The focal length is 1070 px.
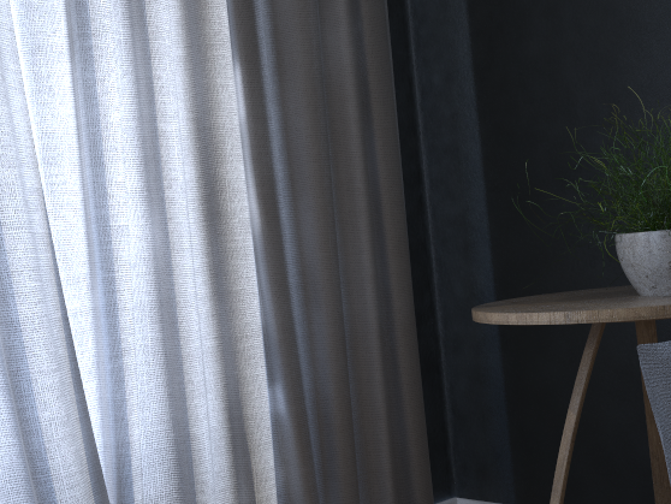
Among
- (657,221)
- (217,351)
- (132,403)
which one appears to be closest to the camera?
(657,221)

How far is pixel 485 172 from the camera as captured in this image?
258 centimetres

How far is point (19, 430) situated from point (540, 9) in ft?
4.83

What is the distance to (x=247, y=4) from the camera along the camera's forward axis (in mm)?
2087

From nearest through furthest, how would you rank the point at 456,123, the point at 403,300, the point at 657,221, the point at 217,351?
the point at 657,221
the point at 217,351
the point at 403,300
the point at 456,123

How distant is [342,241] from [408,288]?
0.20m

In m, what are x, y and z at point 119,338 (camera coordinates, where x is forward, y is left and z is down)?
(1.85, 0.37, 0.15)

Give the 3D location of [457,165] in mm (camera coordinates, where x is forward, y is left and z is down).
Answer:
(2640, -302, -214)

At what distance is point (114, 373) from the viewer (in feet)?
6.04

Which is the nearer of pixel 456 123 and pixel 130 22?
pixel 130 22

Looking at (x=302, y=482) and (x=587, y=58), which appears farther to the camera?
(x=587, y=58)

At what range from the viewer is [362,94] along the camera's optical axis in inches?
92.7

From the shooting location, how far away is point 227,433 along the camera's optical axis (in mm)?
2046

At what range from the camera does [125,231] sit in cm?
187

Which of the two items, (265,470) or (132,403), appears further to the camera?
(265,470)

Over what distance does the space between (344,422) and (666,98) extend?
947 millimetres

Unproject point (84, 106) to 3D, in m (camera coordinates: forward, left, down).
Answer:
(1.84, 0.43, -0.25)

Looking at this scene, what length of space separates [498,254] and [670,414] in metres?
1.33

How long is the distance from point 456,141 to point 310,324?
2.29ft

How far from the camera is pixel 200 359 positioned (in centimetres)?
197

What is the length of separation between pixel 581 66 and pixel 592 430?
81cm

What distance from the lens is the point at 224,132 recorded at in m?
2.03

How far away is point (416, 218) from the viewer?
8.85ft
